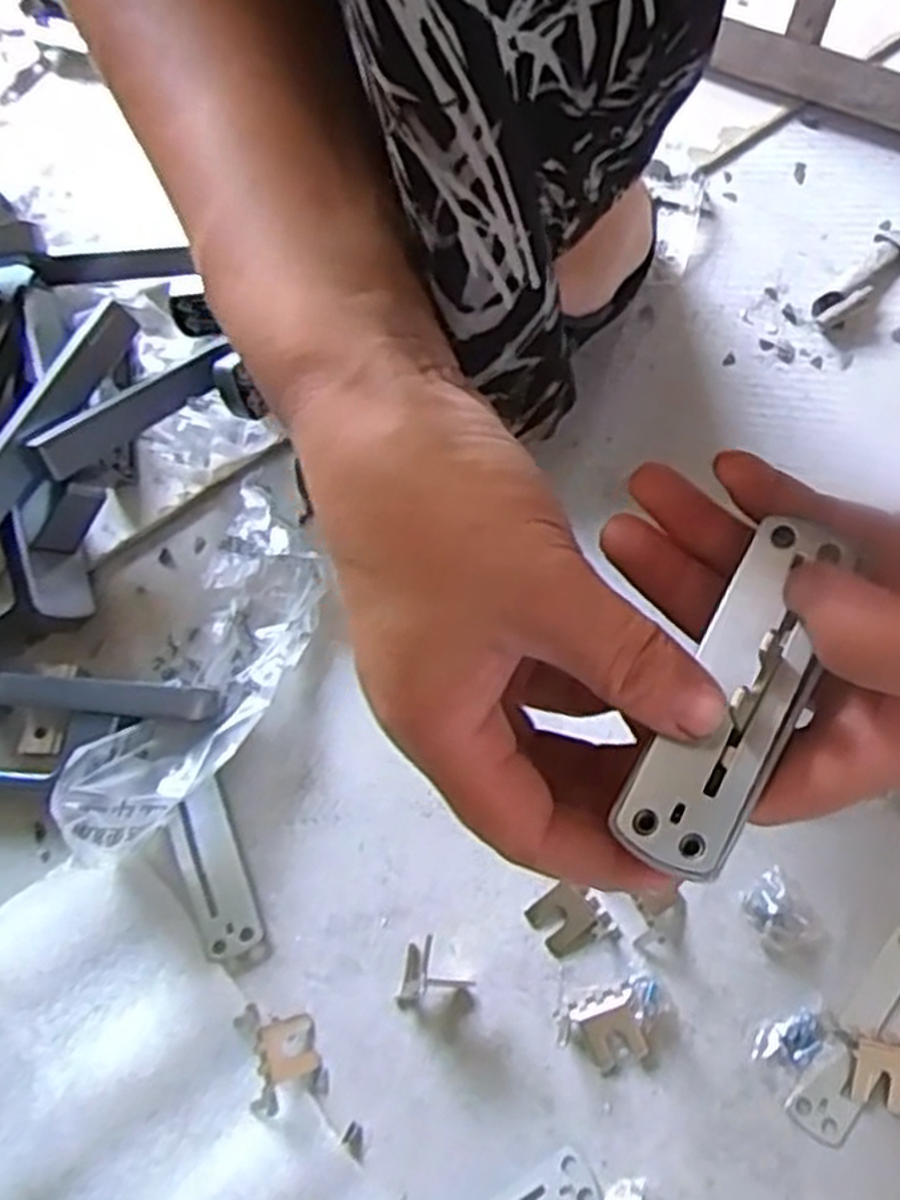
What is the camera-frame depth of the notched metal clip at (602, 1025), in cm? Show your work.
Opposite edges: (587, 996), (608, 1073)
Actual span across the line of sight ≈ 3.5 cm
Span in the image = √((608 − 587)² + (1073 − 996)²) = 80 px
Focal length ≈ 940 px
Depth = focal length × actual span ÷ span in the image = 940 × 3.5 ÷ 80 = 41.1 cm
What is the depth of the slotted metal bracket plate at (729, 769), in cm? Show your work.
Opposite edges: (828, 531), (655, 870)
Actual span across the line of sight ≈ 9.8 cm
Span in the image = √((828 − 655)² + (870 − 531)²) = 381 px
Depth = focal length × actual span ÷ span in the image = 940 × 9.8 ÷ 381 = 24.2 cm
